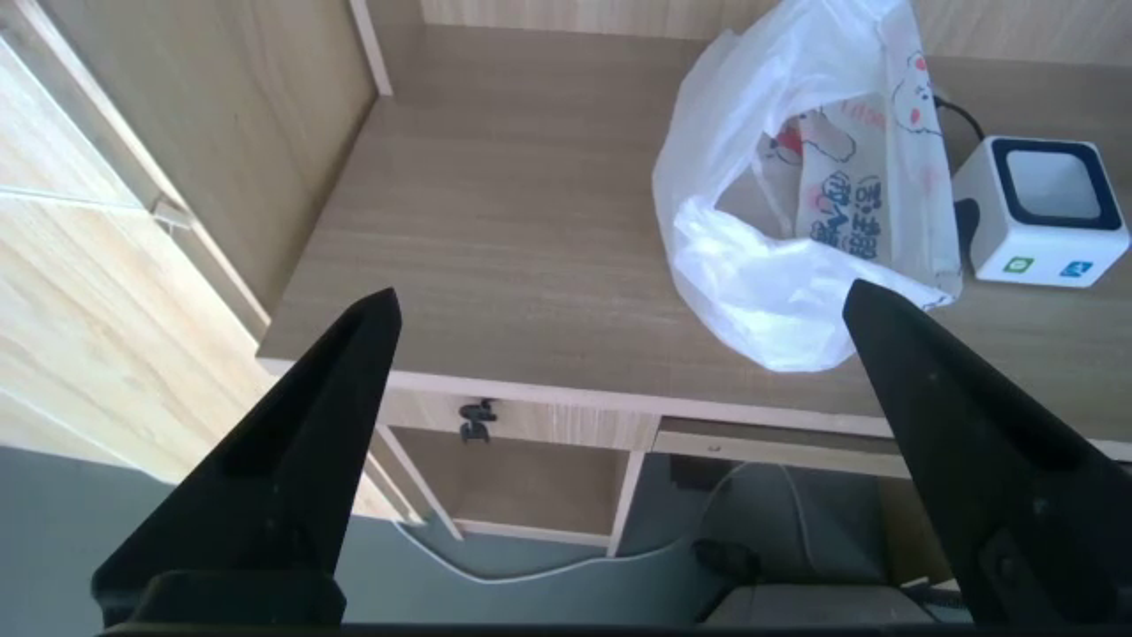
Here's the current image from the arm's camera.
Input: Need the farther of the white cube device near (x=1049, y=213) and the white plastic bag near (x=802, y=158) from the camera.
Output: The more distant is the white plastic bag.
